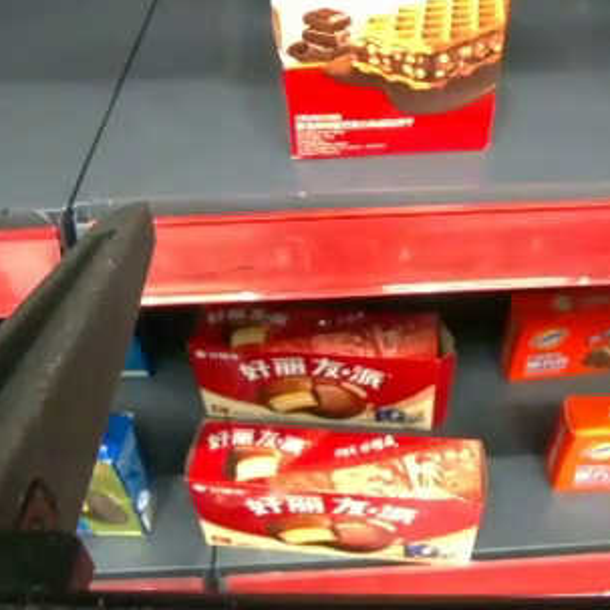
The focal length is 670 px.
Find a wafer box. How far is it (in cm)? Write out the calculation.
Position in the image: (387, 7)
Edges: (274, 22), (508, 22)
Size in pixels = 508 - 274 = 234 px
Actual size ≈ 9.7 cm
Depth = focal length * actual size / size in pixels = 670 * 9.7 / 234 = 27.8 cm
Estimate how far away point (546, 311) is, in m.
0.635
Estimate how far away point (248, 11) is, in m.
0.439
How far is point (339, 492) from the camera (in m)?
0.496
